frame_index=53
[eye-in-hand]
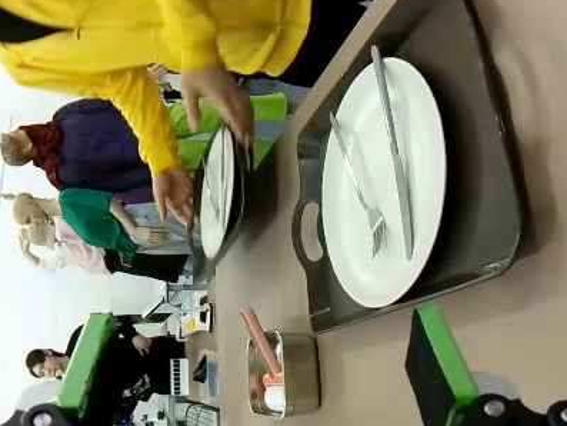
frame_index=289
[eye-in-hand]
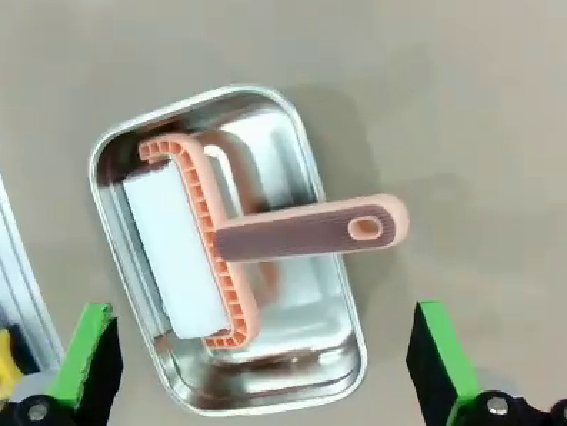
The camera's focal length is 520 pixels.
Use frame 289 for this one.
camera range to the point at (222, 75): 31 cm
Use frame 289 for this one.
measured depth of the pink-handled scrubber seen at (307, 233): 25 cm
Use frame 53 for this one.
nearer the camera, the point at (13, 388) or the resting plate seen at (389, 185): the resting plate seen at (389, 185)
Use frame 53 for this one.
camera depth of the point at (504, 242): 37 cm
